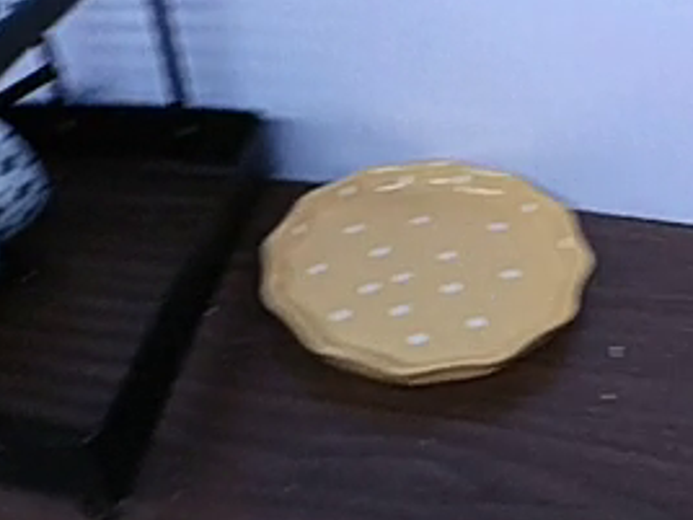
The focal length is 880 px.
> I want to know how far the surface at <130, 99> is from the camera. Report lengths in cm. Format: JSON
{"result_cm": 63.9}
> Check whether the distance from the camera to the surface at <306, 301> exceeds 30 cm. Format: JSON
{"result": true}
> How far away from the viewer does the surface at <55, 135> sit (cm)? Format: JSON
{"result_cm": 61.8}
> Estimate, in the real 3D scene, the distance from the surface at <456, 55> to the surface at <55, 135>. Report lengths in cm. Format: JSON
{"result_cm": 29.4}
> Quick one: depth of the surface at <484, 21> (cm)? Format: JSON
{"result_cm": 52.4}
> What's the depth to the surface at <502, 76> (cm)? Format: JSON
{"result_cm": 54.4}
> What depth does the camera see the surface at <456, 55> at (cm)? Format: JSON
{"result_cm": 54.4}
